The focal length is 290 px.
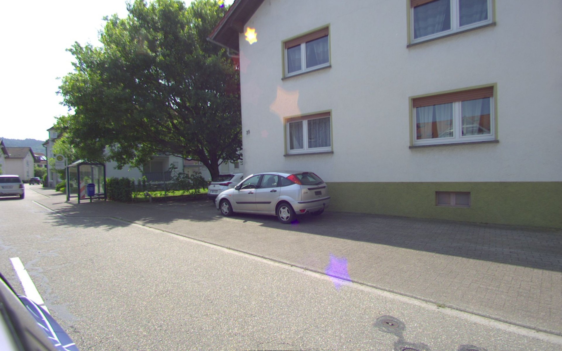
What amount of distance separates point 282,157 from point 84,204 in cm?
1305

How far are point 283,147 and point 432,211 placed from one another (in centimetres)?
527

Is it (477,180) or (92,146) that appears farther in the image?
(92,146)

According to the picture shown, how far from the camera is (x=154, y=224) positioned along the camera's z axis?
913 centimetres

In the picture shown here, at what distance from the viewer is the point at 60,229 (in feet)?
28.3

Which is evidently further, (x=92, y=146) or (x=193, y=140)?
(x=193, y=140)

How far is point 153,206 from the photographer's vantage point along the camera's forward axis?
14270mm

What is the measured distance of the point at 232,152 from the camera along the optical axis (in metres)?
25.1

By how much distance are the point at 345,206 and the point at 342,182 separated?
2.45 ft

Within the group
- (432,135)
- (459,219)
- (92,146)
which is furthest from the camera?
(92,146)

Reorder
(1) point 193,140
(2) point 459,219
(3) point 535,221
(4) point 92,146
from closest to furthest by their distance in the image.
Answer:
(3) point 535,221 → (2) point 459,219 → (4) point 92,146 → (1) point 193,140

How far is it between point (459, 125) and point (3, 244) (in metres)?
11.5

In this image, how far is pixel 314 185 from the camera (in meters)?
8.24

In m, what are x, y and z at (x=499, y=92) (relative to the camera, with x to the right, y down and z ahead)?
(5.28, -1.89, 6.92)

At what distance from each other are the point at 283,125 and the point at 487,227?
677 centimetres

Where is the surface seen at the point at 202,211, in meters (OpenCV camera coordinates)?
(-2.94, 1.46, 11.66)

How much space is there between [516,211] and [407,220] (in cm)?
235

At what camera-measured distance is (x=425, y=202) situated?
7941 mm

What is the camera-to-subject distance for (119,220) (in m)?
10.3

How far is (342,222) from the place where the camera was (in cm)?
801

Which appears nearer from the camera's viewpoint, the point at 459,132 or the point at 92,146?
the point at 459,132

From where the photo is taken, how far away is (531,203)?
6.65 metres

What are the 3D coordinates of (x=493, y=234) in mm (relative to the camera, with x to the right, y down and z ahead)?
(4575, 1237, 6172)
